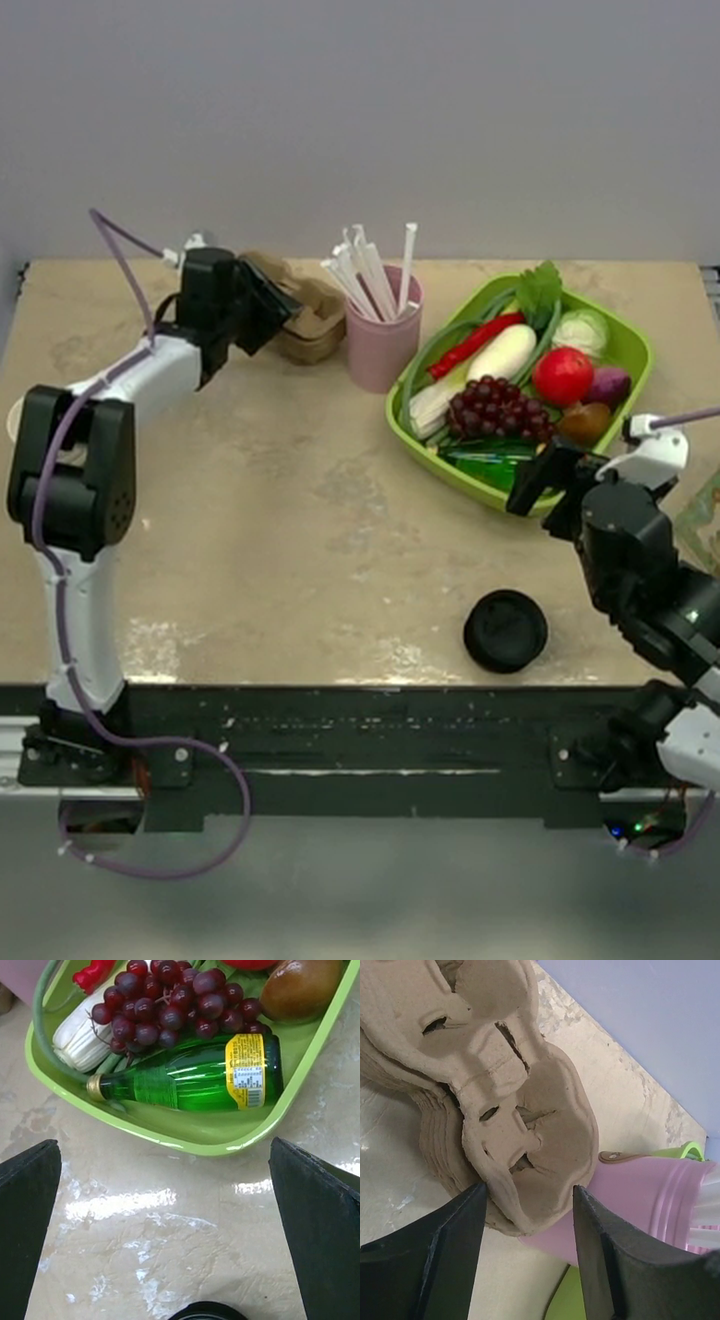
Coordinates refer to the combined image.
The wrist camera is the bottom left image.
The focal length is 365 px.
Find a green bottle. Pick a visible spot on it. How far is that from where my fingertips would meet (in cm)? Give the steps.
Where the fingertips would meet: pixel (163, 1148), depth ~ 14.9 cm
Green bottle: pixel (188, 1075), depth ~ 31.8 cm
Forward = object depth - fingertip depth = 31.8 - 14.9 = 16.9 cm
Right of the fingertips ~ 2.0 cm
Down from the fingertips ~ -4.3 cm
Total distance = sqrt(forward**2 + right**2 + down**2) = sqrt(16.9**2 + 2.0**2 + (-4.3)**2) = 17.6 cm
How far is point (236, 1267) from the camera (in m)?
0.308
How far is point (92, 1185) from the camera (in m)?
0.382
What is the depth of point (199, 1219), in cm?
33.2
